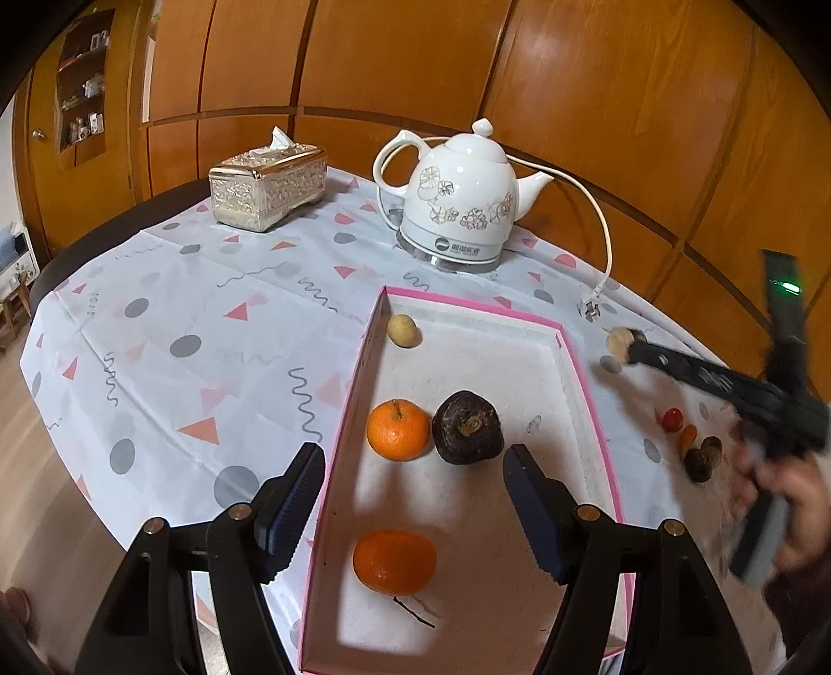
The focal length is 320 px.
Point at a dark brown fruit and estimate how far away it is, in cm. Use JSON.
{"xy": [466, 422], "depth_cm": 20.0}
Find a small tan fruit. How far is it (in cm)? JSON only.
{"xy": [402, 329], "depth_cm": 26.3}
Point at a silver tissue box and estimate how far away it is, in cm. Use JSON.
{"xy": [255, 188], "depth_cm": 33.3}
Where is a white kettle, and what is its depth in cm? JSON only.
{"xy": [463, 195], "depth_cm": 32.4}
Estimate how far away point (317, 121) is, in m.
0.471
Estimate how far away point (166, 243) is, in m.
0.325
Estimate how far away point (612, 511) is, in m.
0.170
